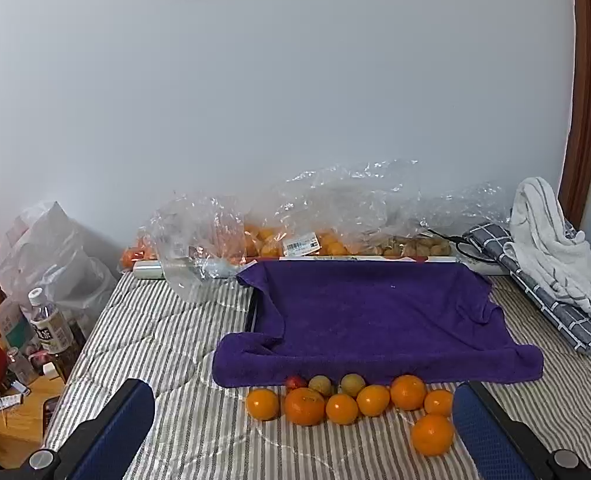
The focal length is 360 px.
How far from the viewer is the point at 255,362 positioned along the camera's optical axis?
364 millimetres

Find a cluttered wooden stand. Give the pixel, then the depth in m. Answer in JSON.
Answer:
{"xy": [16, 435], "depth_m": 0.428}

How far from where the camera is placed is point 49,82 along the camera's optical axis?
1.783 ft

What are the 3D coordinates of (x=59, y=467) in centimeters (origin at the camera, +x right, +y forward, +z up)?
(-5.5, 5.6, -5.0)

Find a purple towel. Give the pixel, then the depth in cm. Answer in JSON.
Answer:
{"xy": [368, 316], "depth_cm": 47.3}

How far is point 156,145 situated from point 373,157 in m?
0.41

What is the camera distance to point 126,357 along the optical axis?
0.41 m

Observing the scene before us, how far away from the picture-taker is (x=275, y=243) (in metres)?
0.61

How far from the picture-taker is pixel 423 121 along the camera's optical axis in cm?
62.6

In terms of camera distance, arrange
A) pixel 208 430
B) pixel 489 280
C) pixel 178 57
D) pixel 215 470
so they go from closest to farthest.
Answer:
pixel 215 470, pixel 208 430, pixel 489 280, pixel 178 57

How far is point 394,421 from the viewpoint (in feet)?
1.07

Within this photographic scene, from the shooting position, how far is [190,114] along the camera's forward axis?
0.60 meters

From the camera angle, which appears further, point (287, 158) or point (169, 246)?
point (287, 158)

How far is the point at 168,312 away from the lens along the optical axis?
495 mm

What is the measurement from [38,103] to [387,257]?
74.4cm

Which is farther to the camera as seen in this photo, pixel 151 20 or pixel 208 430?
pixel 151 20

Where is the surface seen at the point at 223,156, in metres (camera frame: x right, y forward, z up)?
(-0.132, 0.642, 0.155)

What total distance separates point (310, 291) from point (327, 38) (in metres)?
0.43

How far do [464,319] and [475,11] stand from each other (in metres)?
0.57
